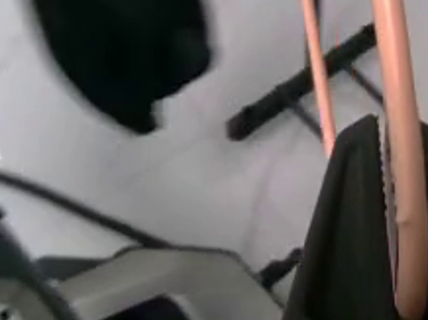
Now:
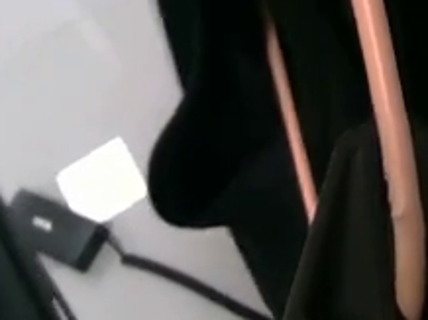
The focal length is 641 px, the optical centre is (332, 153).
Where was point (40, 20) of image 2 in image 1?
out of view
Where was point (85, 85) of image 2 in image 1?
out of view
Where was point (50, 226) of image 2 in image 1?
out of view
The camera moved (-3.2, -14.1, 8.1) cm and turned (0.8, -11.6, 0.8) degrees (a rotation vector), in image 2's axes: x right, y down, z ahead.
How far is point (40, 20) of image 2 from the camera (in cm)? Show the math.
In image 1: out of view, so can't triangulate
Depth by eye ~ 147.5 cm
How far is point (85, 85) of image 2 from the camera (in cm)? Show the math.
In image 1: out of view, so can't triangulate
Depth by eye ~ 137.9 cm
